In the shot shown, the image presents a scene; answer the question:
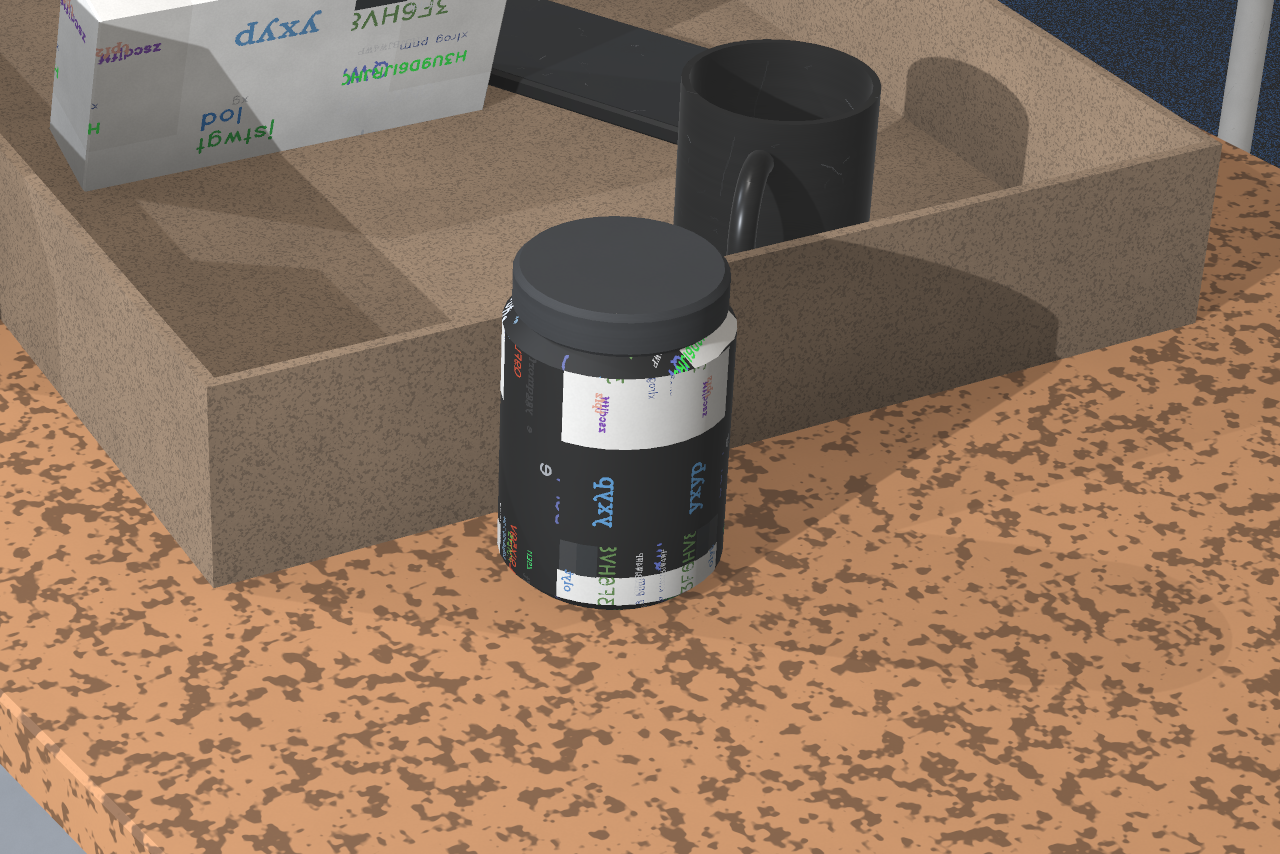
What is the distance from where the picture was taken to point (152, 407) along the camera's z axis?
1037 mm

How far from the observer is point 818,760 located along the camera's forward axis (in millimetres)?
960

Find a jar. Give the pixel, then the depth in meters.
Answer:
[615,412], 0.978 meters

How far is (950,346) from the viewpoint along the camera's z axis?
1142mm

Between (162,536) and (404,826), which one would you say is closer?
(404,826)

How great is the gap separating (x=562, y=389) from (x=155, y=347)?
13.8cm

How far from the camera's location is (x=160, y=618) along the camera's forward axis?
1.009m

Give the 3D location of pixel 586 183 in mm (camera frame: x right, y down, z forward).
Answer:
(-21, -97, 1274)

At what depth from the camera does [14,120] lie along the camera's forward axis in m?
1.301

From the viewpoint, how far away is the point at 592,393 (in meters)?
0.976

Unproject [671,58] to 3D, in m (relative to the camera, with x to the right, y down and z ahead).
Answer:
(0.013, -0.157, 1.359)

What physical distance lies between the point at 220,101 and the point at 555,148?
0.460 ft

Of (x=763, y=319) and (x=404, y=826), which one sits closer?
(x=404, y=826)

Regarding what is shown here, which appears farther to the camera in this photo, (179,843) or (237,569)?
(237,569)

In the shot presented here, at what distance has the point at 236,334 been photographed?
1.159m

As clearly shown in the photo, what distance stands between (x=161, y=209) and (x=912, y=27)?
1.046 feet

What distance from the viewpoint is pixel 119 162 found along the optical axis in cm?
124.7

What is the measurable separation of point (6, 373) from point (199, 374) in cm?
16.7
